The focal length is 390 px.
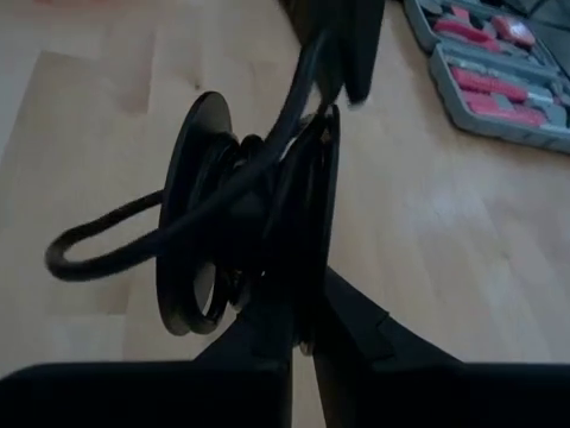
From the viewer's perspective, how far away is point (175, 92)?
0.312 m

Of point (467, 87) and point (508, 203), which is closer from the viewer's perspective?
point (508, 203)

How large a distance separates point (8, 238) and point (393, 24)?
18.82 inches

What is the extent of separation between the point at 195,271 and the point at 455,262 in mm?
262

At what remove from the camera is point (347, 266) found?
275 millimetres

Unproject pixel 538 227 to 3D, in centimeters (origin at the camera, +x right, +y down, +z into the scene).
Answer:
(23.4, 1.3, 36.8)

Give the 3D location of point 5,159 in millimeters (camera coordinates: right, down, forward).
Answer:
(-177, -34, 234)

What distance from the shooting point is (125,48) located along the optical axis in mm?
320

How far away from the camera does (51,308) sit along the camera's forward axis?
0.650ft

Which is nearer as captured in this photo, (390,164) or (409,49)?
(390,164)

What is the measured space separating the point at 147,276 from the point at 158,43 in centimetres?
22.1

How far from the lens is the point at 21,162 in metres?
0.236

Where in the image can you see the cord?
(279, 231)

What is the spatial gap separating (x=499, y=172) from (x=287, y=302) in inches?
15.10

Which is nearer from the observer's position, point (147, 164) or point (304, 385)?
point (304, 385)

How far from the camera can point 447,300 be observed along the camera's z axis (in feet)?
0.944

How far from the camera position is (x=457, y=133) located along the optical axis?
40.8 cm

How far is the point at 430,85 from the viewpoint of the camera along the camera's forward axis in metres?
0.441
